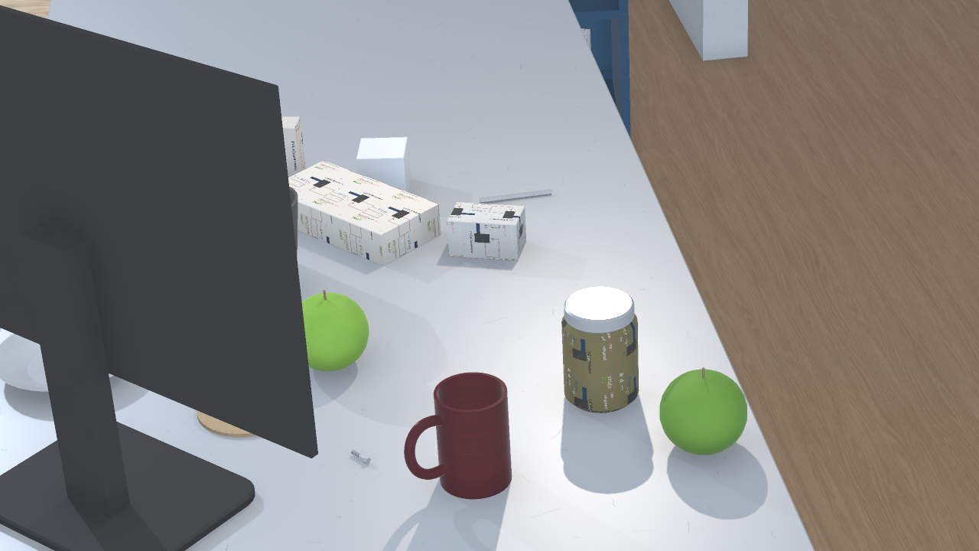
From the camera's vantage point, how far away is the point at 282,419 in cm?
165.5

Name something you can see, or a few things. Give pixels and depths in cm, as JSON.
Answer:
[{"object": "box", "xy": [486, 231], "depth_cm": 221.8}, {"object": "jar", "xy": [600, 350], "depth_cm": 191.6}]

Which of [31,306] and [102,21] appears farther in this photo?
[102,21]

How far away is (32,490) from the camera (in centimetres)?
187.4

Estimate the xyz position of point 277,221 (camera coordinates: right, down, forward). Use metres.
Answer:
(-0.160, -0.041, 1.553)

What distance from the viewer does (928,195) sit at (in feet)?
12.448

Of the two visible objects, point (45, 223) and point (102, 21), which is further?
point (102, 21)

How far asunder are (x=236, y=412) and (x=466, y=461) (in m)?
0.238

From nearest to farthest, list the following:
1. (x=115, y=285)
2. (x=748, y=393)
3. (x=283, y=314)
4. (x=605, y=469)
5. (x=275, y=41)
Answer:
(x=283, y=314)
(x=115, y=285)
(x=605, y=469)
(x=275, y=41)
(x=748, y=393)

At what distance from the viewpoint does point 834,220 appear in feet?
12.226

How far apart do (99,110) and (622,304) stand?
1.800ft

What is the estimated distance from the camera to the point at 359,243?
7.366 feet

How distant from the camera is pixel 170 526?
5.956 feet

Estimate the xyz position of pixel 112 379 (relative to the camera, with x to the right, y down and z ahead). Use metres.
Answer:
(-0.377, 0.104, 2.055)

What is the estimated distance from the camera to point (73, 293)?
1720 mm

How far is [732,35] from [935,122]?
511mm

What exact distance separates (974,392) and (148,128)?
1928 mm

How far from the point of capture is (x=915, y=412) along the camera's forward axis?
10.397 feet
